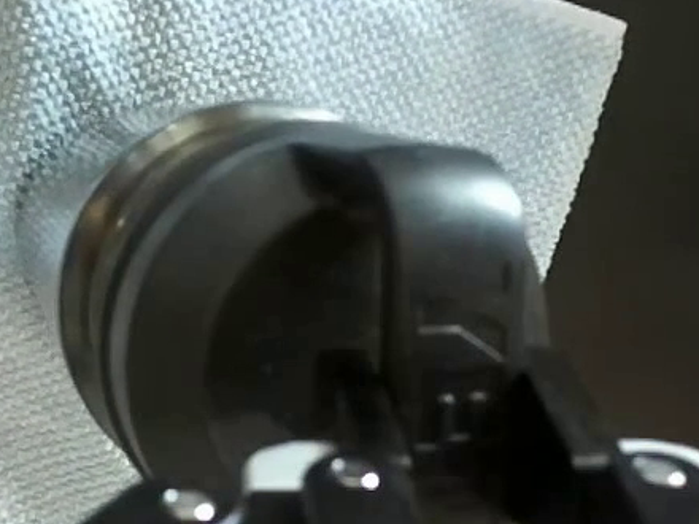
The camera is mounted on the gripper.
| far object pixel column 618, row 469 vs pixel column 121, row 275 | Pixel column 121, row 275. |
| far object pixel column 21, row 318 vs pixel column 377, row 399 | Pixel column 21, row 318. |
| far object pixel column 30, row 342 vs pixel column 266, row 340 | Pixel column 30, row 342. |
